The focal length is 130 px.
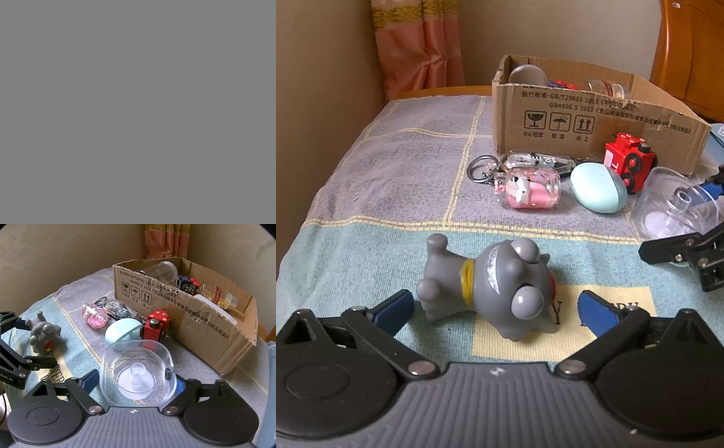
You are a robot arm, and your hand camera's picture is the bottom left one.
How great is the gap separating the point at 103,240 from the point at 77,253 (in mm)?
137

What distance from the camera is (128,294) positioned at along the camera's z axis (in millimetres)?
214

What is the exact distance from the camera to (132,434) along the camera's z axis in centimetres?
4.1

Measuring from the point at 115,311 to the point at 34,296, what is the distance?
18.77 inches

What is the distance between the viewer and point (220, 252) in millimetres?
515

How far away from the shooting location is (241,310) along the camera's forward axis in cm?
25.2

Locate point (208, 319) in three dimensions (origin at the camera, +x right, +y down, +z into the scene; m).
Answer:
(0.087, -0.027, 0.128)

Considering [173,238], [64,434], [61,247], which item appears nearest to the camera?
[64,434]

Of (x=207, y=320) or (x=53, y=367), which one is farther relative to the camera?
(x=53, y=367)

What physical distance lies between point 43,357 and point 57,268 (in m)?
0.493

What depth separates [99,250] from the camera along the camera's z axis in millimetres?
488

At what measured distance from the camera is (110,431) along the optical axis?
0.141 ft

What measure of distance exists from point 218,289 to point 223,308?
0.047 m

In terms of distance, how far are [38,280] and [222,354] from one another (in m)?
0.645

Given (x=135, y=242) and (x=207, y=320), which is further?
(x=135, y=242)

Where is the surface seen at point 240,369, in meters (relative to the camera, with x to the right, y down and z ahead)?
(0.186, 0.047, 0.161)

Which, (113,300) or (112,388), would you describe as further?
(113,300)

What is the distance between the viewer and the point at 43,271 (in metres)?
0.382

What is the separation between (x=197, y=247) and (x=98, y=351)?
921mm

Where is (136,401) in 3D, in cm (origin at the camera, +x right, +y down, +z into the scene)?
(0.4, 6.7, 13.5)

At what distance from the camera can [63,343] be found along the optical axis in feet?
0.610

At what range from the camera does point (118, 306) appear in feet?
0.743

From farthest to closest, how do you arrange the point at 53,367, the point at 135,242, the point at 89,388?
1. the point at 135,242
2. the point at 53,367
3. the point at 89,388
